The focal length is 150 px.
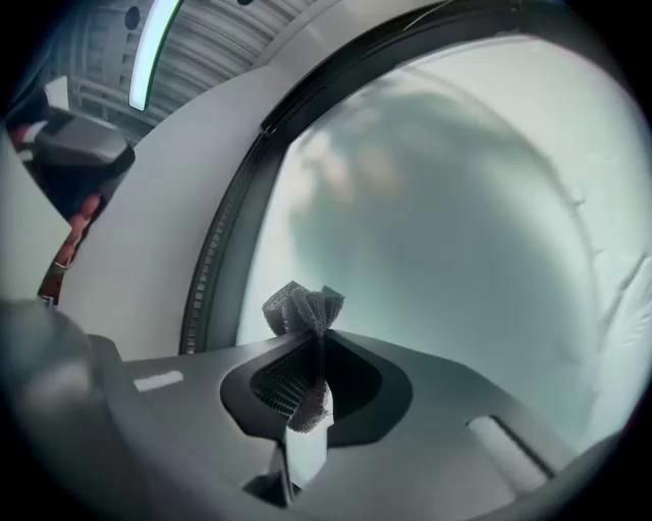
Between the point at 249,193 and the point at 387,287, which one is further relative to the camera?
the point at 249,193

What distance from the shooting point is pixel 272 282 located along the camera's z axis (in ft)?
0.722

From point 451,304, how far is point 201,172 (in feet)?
1.722

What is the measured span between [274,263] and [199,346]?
0.190 meters

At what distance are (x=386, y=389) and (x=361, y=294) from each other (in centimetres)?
8.2

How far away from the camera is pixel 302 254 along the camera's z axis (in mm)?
195

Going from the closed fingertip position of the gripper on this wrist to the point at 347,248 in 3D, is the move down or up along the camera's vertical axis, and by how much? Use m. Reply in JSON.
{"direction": "up", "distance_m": 0.063}

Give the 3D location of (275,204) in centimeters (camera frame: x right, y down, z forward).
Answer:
(-10.7, -11.8, 31.1)

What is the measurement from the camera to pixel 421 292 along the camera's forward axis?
9.7 centimetres

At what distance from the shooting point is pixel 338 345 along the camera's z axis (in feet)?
0.281

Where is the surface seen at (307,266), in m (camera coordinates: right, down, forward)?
(-0.022, 0.008, 0.182)

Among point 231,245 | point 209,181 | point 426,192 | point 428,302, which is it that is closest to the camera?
point 428,302

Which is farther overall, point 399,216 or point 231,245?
point 231,245

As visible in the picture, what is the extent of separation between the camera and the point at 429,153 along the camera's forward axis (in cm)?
11.7

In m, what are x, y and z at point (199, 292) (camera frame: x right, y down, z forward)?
(-0.208, 0.055, 0.210)

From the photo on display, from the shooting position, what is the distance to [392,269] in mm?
115

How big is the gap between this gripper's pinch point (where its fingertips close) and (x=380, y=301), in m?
0.054

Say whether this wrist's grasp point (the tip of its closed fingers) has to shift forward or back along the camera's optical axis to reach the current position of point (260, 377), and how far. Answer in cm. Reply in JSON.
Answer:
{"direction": "back", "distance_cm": 5.1}

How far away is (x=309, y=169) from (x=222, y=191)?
0.252 meters

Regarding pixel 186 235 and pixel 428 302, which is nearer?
pixel 428 302

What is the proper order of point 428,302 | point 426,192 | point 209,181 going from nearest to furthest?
1. point 428,302
2. point 426,192
3. point 209,181

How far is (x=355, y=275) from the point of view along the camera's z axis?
0.136 metres

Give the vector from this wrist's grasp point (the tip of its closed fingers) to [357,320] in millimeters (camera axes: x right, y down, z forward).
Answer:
(33, -2, 15)

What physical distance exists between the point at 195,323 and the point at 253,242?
0.605 ft

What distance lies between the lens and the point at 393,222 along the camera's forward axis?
0.126m

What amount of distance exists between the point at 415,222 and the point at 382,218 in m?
0.030

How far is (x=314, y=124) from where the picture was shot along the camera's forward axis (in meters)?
0.361
